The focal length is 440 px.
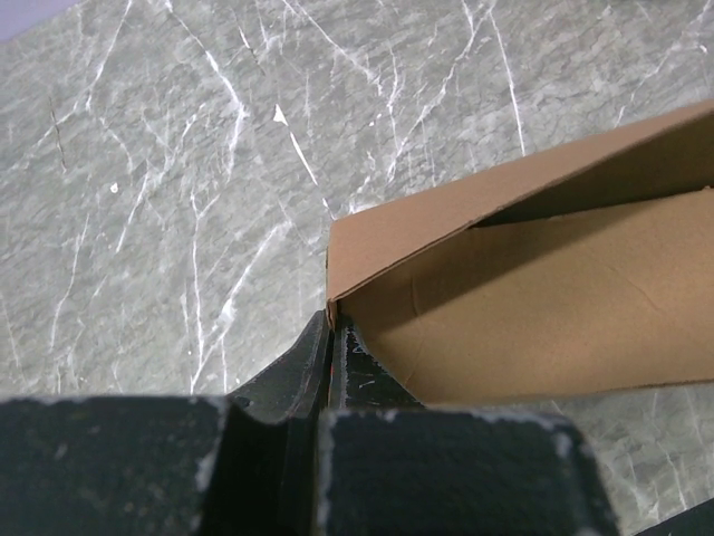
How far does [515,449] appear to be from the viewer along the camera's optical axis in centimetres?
3.2

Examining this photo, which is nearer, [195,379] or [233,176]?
[195,379]

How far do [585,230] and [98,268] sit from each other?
406 mm

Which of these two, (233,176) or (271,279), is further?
(233,176)

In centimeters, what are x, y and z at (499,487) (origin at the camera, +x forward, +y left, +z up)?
(3.0, -1.0, -1.5)

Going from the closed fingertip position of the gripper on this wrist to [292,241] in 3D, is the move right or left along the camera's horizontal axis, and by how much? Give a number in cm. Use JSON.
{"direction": "left", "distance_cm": 4.8}

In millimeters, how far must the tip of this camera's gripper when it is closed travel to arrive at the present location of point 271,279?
229

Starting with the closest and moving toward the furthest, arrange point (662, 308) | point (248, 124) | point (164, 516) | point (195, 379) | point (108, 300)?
point (164, 516) → point (662, 308) → point (195, 379) → point (108, 300) → point (248, 124)

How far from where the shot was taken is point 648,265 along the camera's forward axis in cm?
14.5

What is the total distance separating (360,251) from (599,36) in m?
0.38

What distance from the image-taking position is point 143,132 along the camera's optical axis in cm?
44.0

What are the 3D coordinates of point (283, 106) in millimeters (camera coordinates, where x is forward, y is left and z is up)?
(418, 69, 158)

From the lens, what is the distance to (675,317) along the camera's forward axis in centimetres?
13.8

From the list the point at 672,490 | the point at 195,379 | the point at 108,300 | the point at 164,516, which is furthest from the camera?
the point at 108,300

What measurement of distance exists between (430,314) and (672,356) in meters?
0.08

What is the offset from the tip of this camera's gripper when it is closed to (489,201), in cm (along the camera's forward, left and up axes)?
(-1.0, -4.9, 4.0)

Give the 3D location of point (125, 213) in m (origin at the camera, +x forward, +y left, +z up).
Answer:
(0.415, 0.220, 0.055)

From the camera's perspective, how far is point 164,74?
1.504 feet

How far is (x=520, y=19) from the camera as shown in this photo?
1.310ft

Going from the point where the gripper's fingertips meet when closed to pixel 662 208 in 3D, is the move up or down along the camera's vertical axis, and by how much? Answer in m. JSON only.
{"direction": "up", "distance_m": 0.039}

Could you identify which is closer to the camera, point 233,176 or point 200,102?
point 233,176

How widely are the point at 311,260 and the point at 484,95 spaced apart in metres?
0.21

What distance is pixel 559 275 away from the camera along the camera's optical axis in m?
0.15

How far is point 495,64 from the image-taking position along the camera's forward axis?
390 mm

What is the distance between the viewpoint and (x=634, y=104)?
14.00 inches

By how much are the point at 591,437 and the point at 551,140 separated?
0.23m

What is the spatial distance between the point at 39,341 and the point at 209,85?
292 mm
